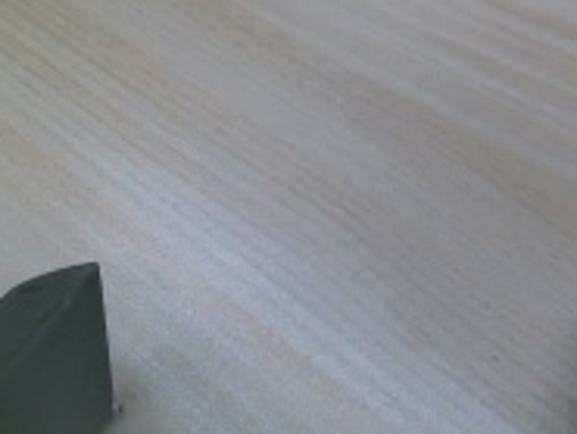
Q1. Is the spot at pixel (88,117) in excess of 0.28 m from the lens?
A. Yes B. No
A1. B

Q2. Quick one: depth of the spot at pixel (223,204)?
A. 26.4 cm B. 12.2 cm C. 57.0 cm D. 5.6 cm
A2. B

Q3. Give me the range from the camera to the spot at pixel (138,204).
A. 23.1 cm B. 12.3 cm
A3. B

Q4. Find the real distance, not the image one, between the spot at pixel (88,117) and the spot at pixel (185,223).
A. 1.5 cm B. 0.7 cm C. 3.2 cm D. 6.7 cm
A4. C

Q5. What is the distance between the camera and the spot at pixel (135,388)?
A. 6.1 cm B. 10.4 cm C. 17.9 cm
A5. B

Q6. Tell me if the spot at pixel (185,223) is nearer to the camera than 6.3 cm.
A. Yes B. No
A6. B

